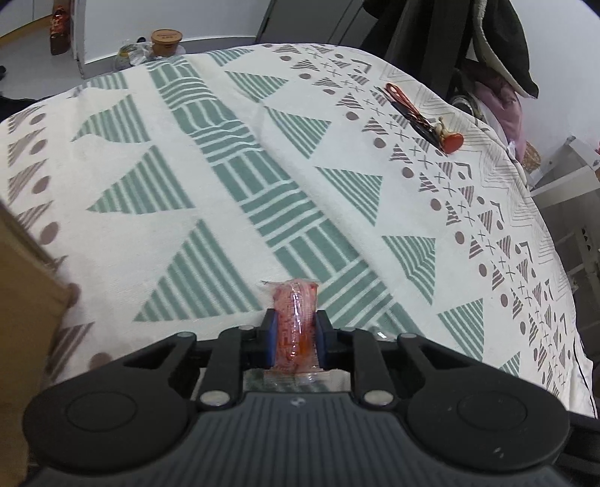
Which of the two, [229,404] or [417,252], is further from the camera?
[417,252]

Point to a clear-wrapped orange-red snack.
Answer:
[296,321]

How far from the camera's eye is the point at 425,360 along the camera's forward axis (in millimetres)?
76

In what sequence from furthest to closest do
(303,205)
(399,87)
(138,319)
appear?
1. (399,87)
2. (303,205)
3. (138,319)

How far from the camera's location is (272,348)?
0.106m

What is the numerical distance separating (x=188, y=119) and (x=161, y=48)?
3.298ft

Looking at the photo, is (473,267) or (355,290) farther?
(473,267)

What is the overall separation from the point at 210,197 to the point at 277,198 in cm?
5.1

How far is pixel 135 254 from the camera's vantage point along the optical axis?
0.507 feet

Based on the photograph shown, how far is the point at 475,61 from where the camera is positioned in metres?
0.510

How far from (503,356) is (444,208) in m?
0.178

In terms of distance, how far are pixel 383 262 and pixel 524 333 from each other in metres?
0.226

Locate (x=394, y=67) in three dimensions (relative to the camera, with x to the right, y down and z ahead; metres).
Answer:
(0.188, -0.353, 0.435)

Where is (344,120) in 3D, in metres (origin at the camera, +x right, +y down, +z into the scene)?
(0.054, -0.148, 0.293)

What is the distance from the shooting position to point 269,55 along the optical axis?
31.7 centimetres

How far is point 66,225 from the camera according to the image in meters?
0.138

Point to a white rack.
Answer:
[563,180]

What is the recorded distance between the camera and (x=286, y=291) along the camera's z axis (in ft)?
0.507

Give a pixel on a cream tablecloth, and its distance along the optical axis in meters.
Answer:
[233, 157], 0.215 meters

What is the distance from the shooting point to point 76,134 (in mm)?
169
